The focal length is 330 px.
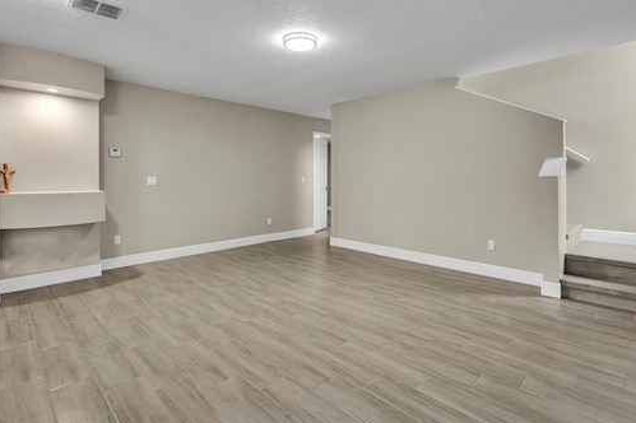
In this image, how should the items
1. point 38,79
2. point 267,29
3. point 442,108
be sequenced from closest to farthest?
1. point 267,29
2. point 38,79
3. point 442,108

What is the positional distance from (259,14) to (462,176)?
3179 mm

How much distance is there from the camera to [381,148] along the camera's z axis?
525cm

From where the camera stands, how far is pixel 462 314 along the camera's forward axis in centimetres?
313

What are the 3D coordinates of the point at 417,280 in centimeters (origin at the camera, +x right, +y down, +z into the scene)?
(121, 83, 409)

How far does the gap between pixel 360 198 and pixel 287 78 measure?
7.51 ft

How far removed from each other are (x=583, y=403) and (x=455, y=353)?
28.6 inches

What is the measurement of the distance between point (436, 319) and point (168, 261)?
3845 mm

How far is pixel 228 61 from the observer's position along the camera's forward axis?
3.74 meters

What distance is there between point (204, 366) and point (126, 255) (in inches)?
125

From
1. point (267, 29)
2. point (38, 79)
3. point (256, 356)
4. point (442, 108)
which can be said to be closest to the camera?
point (256, 356)

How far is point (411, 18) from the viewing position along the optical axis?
105 inches

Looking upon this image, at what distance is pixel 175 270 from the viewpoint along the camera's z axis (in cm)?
458

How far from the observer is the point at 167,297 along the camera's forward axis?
358 cm

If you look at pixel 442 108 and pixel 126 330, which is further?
pixel 442 108

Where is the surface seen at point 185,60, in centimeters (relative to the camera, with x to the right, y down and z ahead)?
(-150, -172, 370)

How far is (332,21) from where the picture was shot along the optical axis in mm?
2712

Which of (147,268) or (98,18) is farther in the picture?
(147,268)

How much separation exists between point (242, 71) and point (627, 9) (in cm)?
375

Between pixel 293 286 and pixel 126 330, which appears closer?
pixel 126 330

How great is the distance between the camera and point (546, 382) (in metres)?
2.09

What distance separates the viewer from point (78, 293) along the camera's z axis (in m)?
3.71

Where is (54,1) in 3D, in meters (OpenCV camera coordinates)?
(-2.00, -1.59, 2.46)
